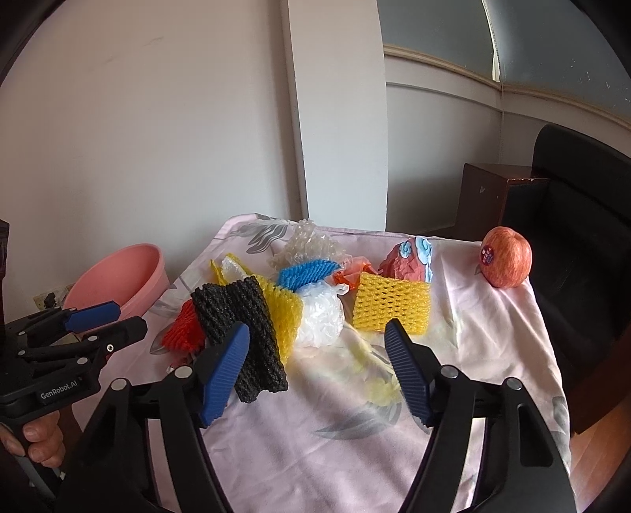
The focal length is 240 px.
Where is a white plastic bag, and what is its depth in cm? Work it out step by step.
Location: (323, 312)
Endpoints: (320, 346), (322, 280)
Size in pixels = sqrt((322 - 320)^2 + (346 - 280)^2) = 66 px
Actual size ≈ 6.2 cm
Distance = focal length * actual size / size in pixels = 240 * 6.2 / 66 = 22.5 cm
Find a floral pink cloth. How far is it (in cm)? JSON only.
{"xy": [338, 442], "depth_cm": 14.5}
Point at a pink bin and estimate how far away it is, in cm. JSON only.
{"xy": [132, 278], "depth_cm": 39.3}
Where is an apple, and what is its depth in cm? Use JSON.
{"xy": [504, 251], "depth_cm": 23.5}
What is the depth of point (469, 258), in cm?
30.9
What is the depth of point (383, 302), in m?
0.235
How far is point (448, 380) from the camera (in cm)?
6.7
